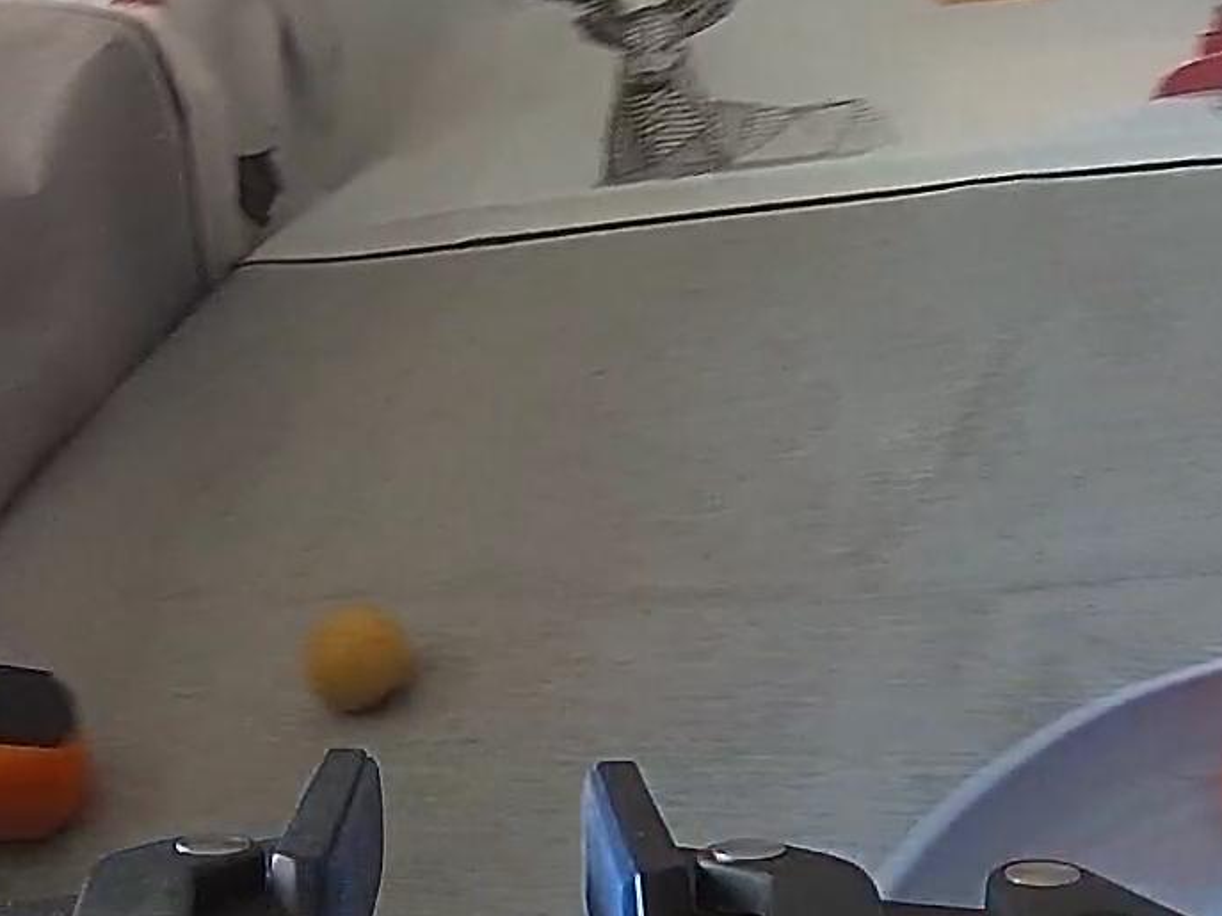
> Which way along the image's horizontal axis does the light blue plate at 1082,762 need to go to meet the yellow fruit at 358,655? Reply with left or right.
left
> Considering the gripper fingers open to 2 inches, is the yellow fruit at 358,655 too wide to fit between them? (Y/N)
N
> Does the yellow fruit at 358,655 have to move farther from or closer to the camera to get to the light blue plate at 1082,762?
closer
